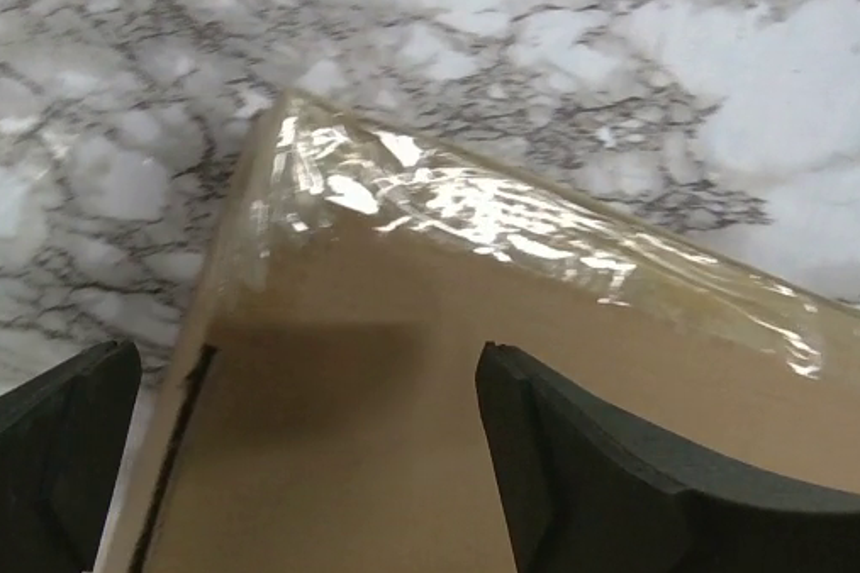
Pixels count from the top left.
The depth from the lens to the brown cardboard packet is 17 centimeters.
